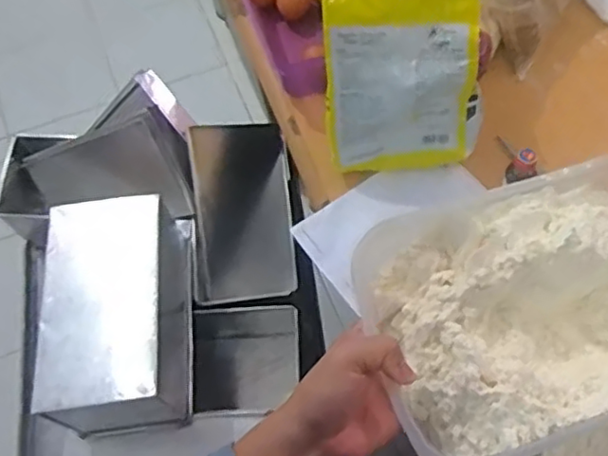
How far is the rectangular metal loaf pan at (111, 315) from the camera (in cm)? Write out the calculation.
Opposite edges: (112, 198), (111, 432)
Real span ~ 27.3 cm
Apparent span = sqrt((112 - 111)**2 + (432 - 198)**2) = 234 px
Focal length ~ 630 px
Distance = focal length * real span / apparent span = 630 * 27.3 / 234 = 73.5 cm
